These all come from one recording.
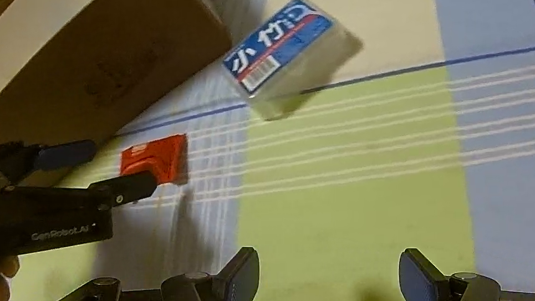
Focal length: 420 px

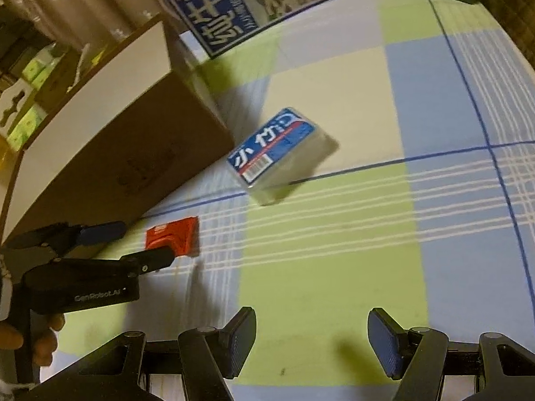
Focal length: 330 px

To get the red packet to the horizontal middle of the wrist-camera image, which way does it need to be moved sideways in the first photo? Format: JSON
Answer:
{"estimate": "right"}
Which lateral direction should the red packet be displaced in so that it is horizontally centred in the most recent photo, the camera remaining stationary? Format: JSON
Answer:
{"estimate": "right"}
